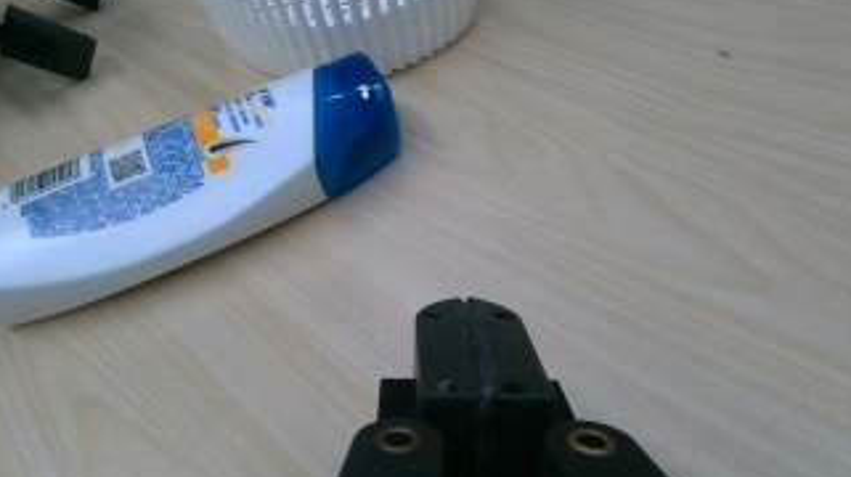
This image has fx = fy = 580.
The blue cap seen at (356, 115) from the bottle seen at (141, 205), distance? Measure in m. 0.082 m
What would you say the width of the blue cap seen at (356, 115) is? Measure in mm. 31 mm
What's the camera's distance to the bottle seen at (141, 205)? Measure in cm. 19.8 cm
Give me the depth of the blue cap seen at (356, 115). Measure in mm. 209 mm
